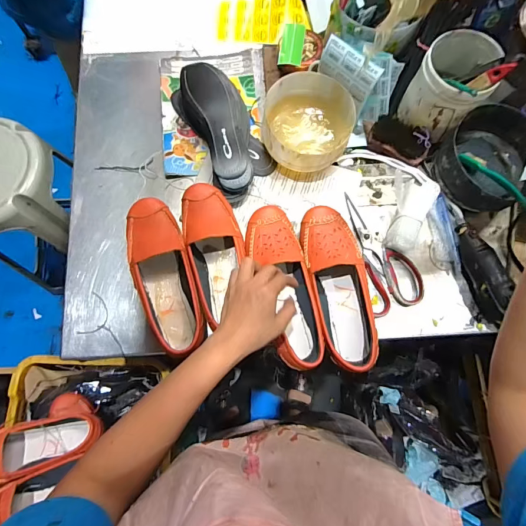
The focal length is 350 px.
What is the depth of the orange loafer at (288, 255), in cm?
53.5
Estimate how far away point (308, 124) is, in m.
0.565
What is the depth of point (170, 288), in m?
0.512
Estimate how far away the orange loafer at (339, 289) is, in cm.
53.8
